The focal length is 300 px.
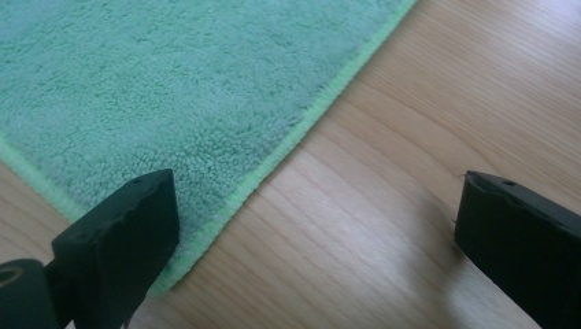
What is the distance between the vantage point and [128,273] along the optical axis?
0.063 meters

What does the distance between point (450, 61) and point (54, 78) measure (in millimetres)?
168

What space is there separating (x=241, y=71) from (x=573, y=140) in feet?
0.438

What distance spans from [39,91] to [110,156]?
5.6cm

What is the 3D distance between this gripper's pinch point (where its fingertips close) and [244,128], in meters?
0.033

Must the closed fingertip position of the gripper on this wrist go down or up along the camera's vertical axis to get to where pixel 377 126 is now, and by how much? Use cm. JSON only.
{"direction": "up", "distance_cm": 2.1}

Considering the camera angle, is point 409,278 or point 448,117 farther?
point 448,117

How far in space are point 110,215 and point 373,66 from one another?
0.365 feet

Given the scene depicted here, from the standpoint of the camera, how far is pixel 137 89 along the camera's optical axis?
4.75 inches

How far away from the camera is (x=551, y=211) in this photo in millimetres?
62

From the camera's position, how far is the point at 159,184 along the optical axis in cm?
7.6

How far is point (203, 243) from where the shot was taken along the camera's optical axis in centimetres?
9.9

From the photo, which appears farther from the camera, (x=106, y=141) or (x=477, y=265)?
(x=106, y=141)

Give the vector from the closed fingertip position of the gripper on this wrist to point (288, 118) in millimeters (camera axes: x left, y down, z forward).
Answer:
(9, -24, 4)

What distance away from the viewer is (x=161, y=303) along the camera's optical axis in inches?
3.65

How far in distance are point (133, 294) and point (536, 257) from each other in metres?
0.087

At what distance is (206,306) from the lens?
0.092 meters

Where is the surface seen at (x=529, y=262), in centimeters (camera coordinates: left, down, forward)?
(-5.2, 2.1, 6.4)

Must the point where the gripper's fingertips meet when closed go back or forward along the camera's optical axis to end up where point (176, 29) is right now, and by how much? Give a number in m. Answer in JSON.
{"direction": "forward", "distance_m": 0.018}

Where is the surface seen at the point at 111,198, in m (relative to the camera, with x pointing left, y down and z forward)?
(0.042, 0.008, 0.069)

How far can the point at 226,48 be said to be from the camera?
127 millimetres

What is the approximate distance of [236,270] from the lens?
9.6 centimetres

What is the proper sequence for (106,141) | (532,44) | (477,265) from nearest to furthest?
(477,265)
(106,141)
(532,44)

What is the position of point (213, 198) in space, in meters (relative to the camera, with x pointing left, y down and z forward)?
(0.027, 0.012, 0.104)

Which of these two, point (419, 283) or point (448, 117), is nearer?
point (419, 283)

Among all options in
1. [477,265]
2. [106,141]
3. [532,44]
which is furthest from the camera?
[532,44]

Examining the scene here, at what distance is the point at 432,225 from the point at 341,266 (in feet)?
0.114
